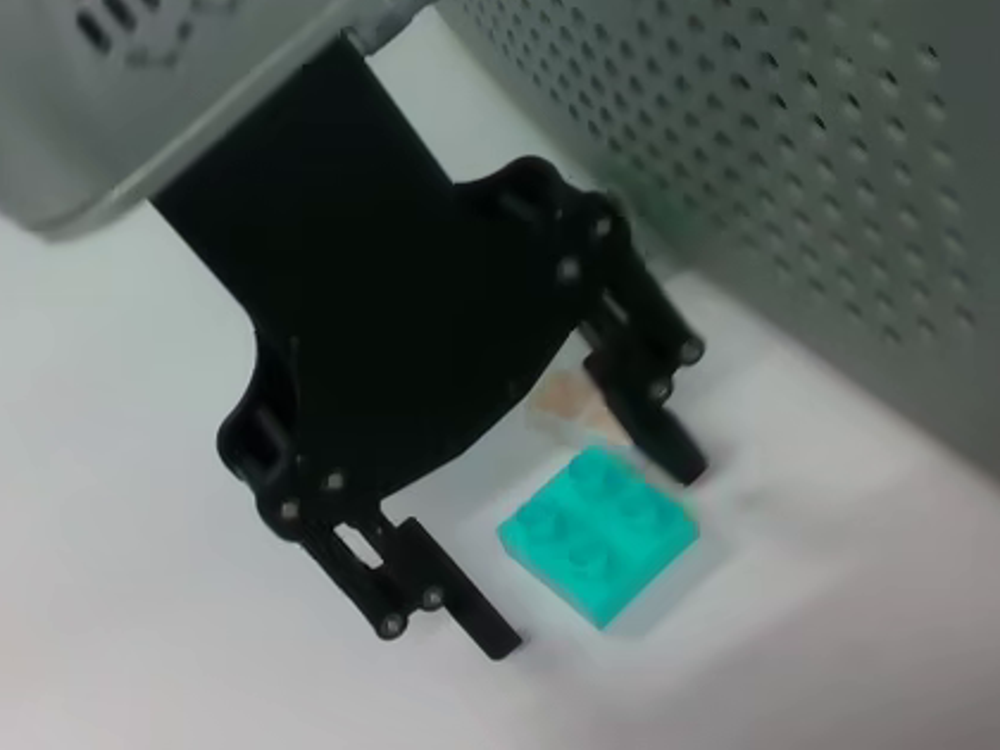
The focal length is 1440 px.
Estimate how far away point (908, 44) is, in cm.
22.4
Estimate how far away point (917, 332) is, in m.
0.281
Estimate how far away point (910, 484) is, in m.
0.307
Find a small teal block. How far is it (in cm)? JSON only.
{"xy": [596, 534], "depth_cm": 31.6}
